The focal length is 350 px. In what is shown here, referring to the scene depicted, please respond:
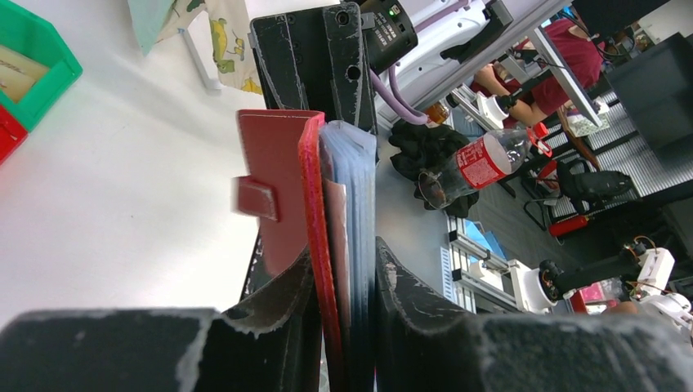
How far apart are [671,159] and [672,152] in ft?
0.24

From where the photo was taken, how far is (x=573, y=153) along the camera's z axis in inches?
147.52

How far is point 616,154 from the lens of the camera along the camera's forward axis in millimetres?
3835

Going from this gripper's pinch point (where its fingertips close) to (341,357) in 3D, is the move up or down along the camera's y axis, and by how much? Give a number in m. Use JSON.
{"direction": "down", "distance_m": 0.023}

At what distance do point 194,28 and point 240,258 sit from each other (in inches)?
17.27

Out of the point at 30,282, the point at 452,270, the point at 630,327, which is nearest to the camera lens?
the point at 630,327

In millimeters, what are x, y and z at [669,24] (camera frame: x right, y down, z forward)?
(3231, -1752, 3572)

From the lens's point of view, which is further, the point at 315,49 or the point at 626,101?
the point at 626,101

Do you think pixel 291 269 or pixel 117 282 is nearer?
pixel 291 269

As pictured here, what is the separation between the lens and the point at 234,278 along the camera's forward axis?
0.51 m

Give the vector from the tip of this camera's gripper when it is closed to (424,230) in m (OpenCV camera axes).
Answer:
(0.182, 0.066, 0.732)

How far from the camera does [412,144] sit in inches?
36.05

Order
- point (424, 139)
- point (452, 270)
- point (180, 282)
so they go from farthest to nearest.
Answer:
point (424, 139), point (452, 270), point (180, 282)

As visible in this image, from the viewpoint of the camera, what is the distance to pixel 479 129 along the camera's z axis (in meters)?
1.50

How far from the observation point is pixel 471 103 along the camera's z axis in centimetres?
149.2

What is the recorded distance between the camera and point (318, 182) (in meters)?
0.08

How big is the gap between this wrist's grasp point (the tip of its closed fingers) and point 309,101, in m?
0.11

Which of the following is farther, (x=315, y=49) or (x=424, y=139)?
(x=424, y=139)

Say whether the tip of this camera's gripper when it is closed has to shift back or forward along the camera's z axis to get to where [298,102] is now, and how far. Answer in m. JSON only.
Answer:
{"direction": "forward", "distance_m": 0.050}

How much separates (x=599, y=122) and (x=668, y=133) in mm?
3541

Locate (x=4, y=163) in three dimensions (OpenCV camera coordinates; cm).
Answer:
(-39.2, -3.7, 39.5)

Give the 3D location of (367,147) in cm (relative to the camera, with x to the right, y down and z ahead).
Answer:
(0.4, -1.2, 8.9)

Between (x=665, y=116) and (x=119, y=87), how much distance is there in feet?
15.27

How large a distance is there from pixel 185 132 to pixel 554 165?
4.33 m

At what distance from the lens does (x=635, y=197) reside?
3.64 meters

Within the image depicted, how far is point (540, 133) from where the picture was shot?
2.390 ft

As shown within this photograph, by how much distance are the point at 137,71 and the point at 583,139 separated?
380.8 cm
